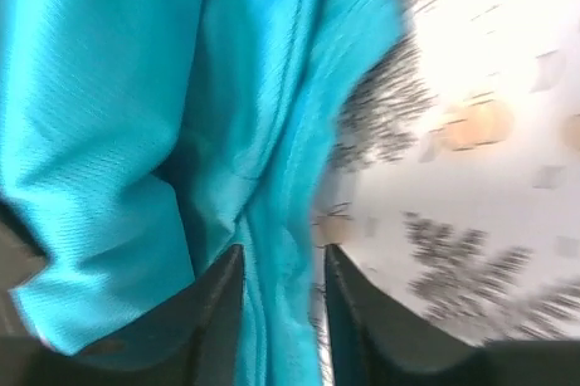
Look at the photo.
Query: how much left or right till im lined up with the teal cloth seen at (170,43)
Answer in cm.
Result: left 3.0 cm
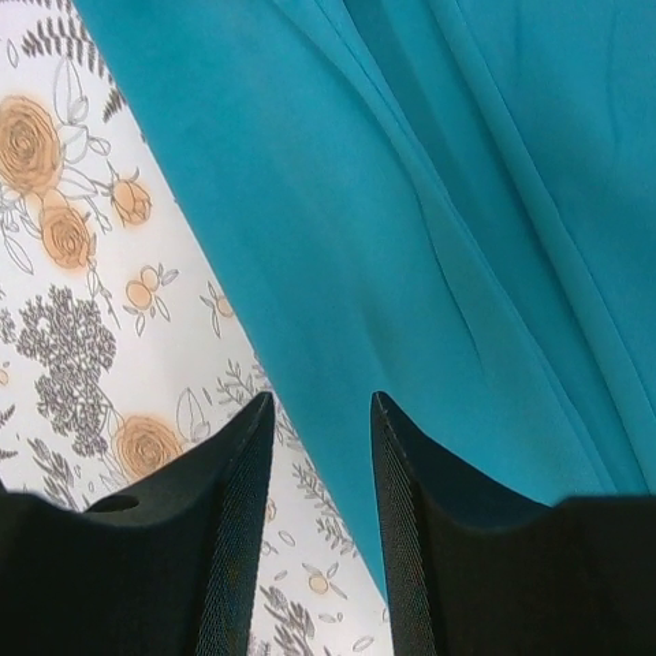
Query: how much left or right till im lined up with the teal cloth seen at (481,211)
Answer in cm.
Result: right 5.0 cm
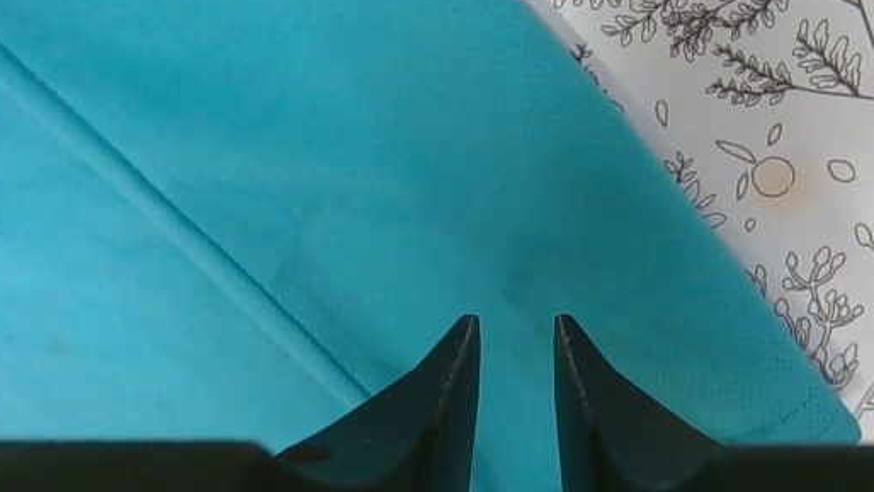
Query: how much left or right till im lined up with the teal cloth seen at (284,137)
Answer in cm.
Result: left 5.7 cm
